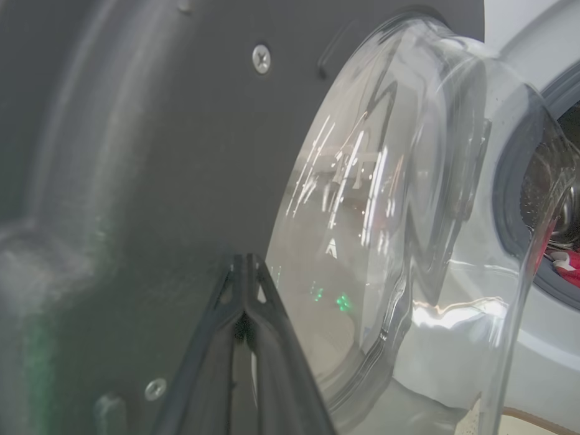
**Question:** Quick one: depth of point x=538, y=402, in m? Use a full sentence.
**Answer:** Point x=538, y=402 sits 0.476 meters from the camera.

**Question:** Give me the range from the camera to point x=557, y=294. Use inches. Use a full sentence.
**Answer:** Measured from the camera, point x=557, y=294 is 16.9 inches away.

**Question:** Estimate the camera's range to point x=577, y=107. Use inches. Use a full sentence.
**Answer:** Relative to the camera, point x=577, y=107 sits at a depth of 13.9 inches.

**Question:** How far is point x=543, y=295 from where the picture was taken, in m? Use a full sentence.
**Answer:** From the viewpoint of this photo, point x=543, y=295 is 0.436 meters away.

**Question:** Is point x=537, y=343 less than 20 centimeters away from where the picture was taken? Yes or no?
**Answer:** no

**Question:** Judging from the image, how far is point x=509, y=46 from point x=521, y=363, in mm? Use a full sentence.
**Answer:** Between point x=509, y=46 and point x=521, y=363, the distance is 431 millimeters.

